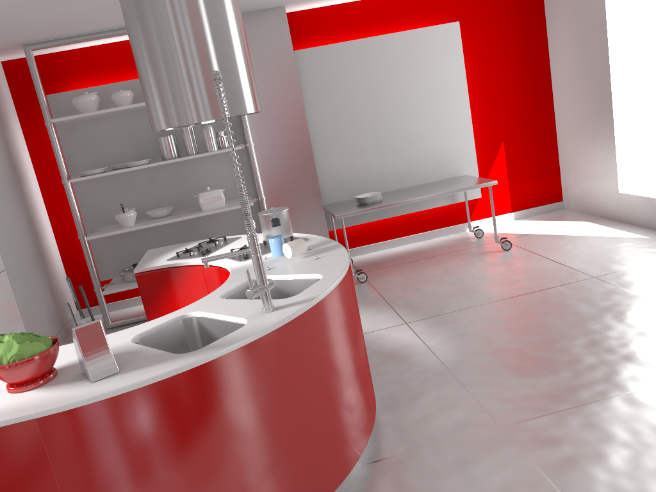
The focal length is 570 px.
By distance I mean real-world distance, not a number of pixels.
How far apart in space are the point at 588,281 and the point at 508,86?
9.13 ft

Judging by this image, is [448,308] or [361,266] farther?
[361,266]

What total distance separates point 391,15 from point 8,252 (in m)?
4.23

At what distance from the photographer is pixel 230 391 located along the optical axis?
76.1 inches

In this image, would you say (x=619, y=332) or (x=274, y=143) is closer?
(x=619, y=332)

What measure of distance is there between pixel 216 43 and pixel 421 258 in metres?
3.31

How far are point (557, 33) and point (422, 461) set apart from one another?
508 cm

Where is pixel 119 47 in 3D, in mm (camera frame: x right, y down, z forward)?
(-2009, -1916, 5473)

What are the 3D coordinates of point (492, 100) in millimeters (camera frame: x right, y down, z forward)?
(1796, -1580, 6187)

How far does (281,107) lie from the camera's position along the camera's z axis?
5.47 metres

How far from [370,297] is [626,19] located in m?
3.48

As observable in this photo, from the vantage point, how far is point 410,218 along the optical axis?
6.30 meters

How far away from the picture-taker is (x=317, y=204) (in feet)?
18.7

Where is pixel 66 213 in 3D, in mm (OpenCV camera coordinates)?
(-2621, -330, 5690)

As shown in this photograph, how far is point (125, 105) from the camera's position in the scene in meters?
4.93

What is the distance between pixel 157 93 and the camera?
3049mm

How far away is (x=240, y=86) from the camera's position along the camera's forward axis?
3.11m

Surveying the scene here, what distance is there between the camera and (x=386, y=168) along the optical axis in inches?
230

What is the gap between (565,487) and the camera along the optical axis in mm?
2222

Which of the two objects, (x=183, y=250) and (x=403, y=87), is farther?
(x=403, y=87)

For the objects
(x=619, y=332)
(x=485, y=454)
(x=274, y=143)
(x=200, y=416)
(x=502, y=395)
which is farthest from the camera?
(x=274, y=143)

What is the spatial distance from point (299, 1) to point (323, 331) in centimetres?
395

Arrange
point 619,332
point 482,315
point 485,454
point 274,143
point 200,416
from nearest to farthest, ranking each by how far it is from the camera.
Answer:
1. point 200,416
2. point 485,454
3. point 619,332
4. point 482,315
5. point 274,143
